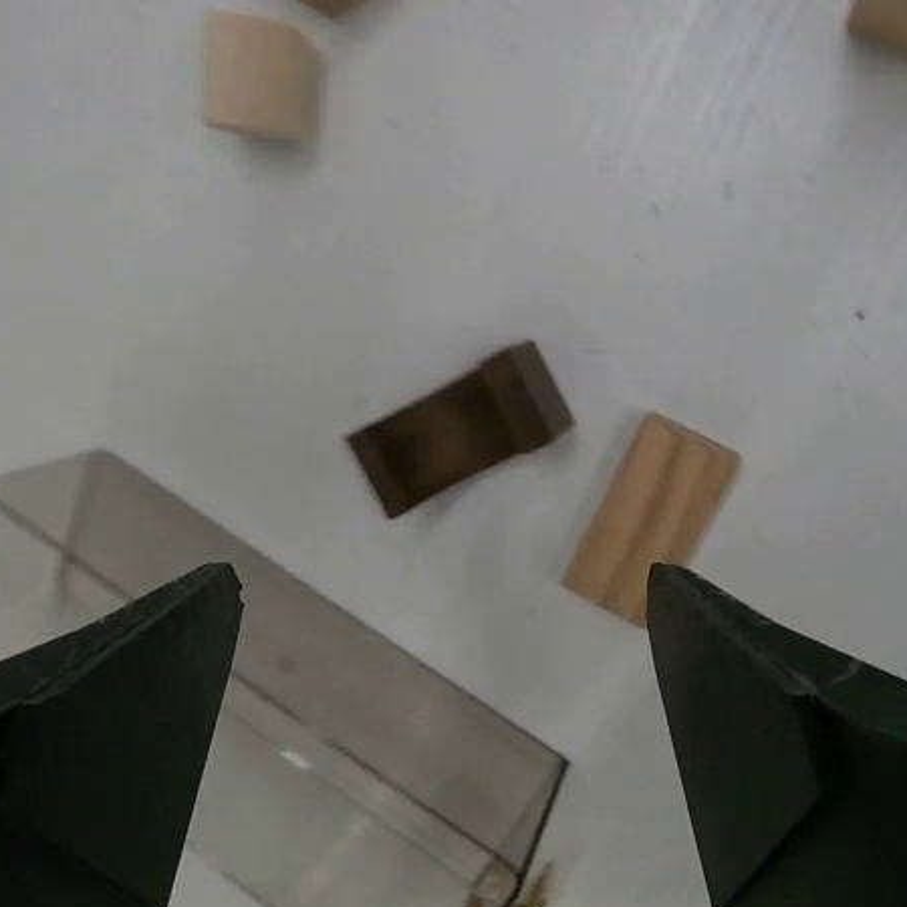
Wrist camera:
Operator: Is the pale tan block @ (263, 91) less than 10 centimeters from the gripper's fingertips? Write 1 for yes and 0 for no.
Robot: 0
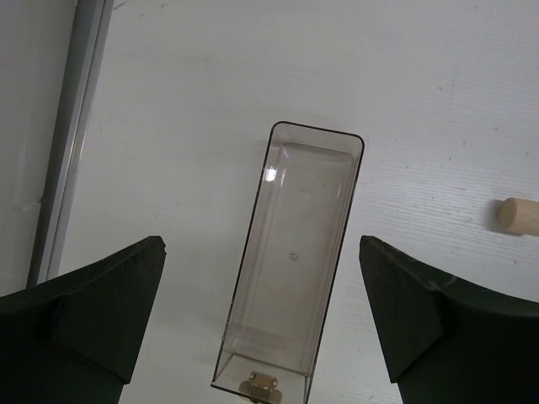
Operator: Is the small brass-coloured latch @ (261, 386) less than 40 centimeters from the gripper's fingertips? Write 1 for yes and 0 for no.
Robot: 1
